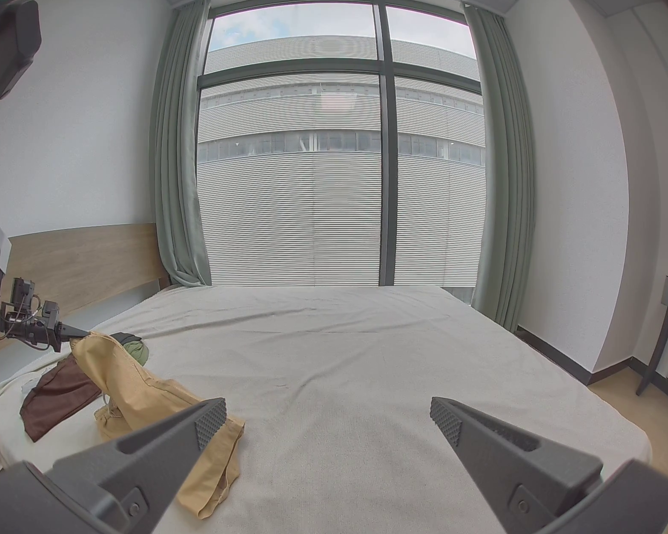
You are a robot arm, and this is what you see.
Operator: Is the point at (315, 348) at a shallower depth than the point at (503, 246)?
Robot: yes
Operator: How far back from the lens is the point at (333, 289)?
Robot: ~139 cm
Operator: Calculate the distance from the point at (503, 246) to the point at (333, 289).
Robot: ~126 cm
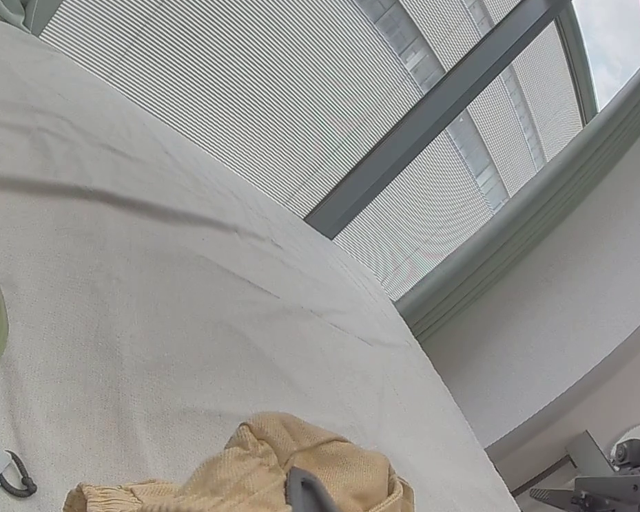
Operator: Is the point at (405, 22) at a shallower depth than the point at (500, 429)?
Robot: yes
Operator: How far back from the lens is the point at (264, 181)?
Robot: ~142 cm
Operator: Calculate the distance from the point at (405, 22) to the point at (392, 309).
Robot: ~115 cm
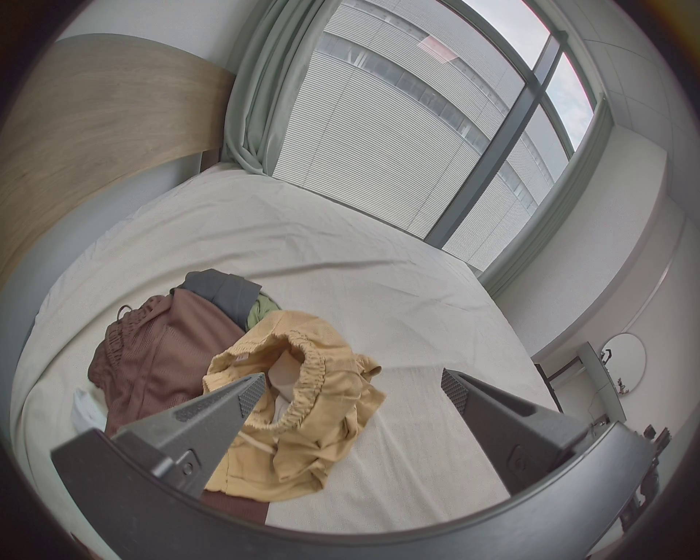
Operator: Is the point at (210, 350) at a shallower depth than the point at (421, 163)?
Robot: yes
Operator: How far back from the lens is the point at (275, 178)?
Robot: ~101 cm
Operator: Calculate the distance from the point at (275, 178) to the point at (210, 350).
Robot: ~110 cm
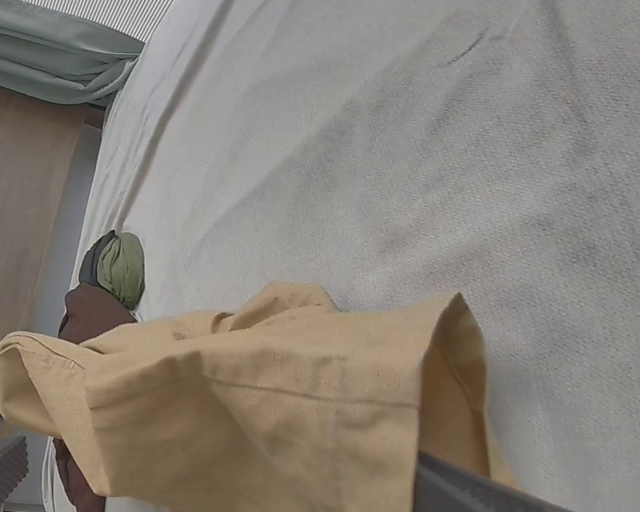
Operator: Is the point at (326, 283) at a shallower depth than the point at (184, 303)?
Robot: yes
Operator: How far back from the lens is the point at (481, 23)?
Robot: ~20 cm
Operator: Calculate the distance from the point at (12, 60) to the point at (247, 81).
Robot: ~112 cm
